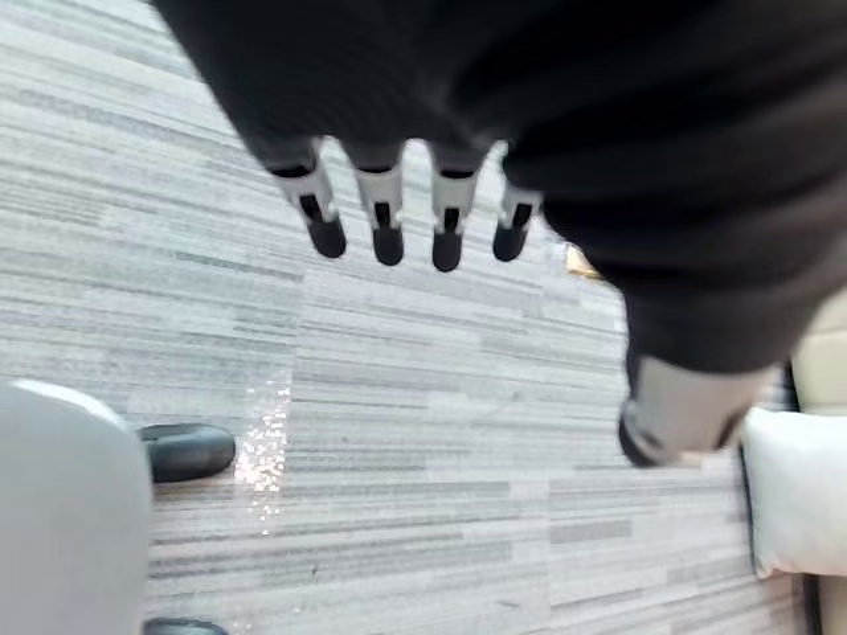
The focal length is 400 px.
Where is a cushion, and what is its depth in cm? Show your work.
Location: (796, 450)
Opposite edges: (794, 413), (794, 572)
Apparent span = 572 - 413 = 159 px
Physical span ≈ 37.4 cm
Depth = focal length × physical span / apparent span = 400 × 37.4 / 159 = 94.1 cm
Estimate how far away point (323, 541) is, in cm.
57.1
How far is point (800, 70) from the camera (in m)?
0.064
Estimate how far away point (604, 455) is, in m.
0.826
